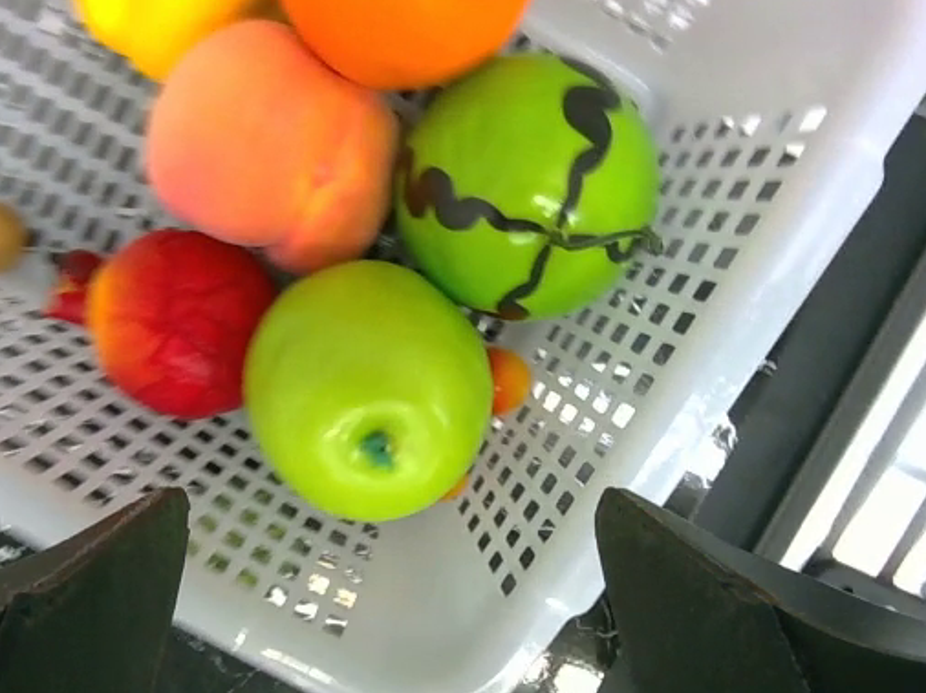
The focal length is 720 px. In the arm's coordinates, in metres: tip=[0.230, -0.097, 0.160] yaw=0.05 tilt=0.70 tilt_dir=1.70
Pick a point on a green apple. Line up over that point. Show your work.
Green apple: pixel (368, 384)
Spot straight below the gripper: (405, 451)
Gap right in the image ≈ -0.010 m
Gap up in the image ≈ 0.020 m
Image right, in the arm's axes = (cos(yaw), sin(yaw)) = (cos(0.05), sin(0.05)) = (0.999, 0.050)
Image up, in the arm's axes = (-sin(yaw), cos(yaw)) = (-0.050, 0.999)
Move = gap right * image right + gap up * image up = -0.010 * (0.999, 0.050) + 0.020 * (-0.050, 0.999) = (-0.011, 0.019) m
Target = tip + move = (0.230, -0.097) + (-0.011, 0.019) = (0.219, -0.078) m
Length of the move = sqrt((-0.011)^2 + 0.019^2) = 0.022 m
Lined up already (within 0.02 m)? 0.022 >= 0.02, so no
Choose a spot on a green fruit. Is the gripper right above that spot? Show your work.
Green fruit: pixel (527, 183)
Spot straight below the gripper: (405, 451)
Gap right in the image ≈ 0.033 m
Gap up in the image ≈ 0.073 m
Image right, in the arm's axes = (cos(yaw), sin(yaw)) = (cos(0.05), sin(0.05)) = (0.999, 0.050)
Image up, in the arm's axes = (-sin(yaw), cos(yaw)) = (-0.050, 0.999)
Move = gap right * image right + gap up * image up = 0.033 * (0.999, 0.050) + 0.073 * (-0.050, 0.999) = (0.029, 0.075) m
Target = tip + move = (0.230, -0.097) + (0.029, 0.075) = (0.259, -0.022) m
Length of the move = sqrt(0.029^2 + 0.075^2) = 0.080 m
Lined up (within 0.02 m)? 0.080 >= 0.02, so no
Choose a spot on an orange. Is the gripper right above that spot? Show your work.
Orange: pixel (388, 28)
Spot straight below the gripper: (405, 451)
Gap right in the image ≈ -0.005 m
Gap up in the image ≈ 0.115 m
Image right, in the arm's axes = (cos(yaw), sin(yaw)) = (cos(0.05), sin(0.05)) = (0.999, 0.050)
Image up, in the arm's axes = (-sin(yaw), cos(yaw)) = (-0.050, 0.999)
Move = gap right * image right + gap up * image up = -0.005 * (0.999, 0.050) + 0.115 * (-0.050, 0.999) = (-0.011, 0.115) m
Target = tip + move = (0.230, -0.097) + (-0.011, 0.115) = (0.219, 0.018) m
Length of the move = sqrt((-0.011)^2 + 0.115^2) = 0.116 m
Lined up (within 0.02 m)? 0.116 >= 0.02, so no
